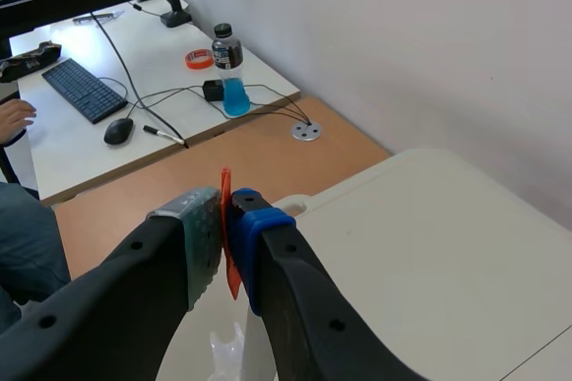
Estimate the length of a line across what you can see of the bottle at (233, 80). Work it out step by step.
True span ~ 22.7 cm
Endpoints: (222, 23), (240, 115)
Span in pixels = sqrt((240 - 222)**2 + (115 - 23)**2) = 94 px
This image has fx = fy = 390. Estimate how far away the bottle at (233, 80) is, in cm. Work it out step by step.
Distance from the camera = focal length * true span / span in pixels = 390 * 22.7 / 94 = 94.2 cm
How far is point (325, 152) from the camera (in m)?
0.878
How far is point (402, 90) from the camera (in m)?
0.728
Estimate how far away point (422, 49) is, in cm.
64.1
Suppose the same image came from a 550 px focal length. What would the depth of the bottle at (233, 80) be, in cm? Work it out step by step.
Distance from the camera = focal length * true span / span in pixels = 550 * 22.7 / 94 = 132.8 cm
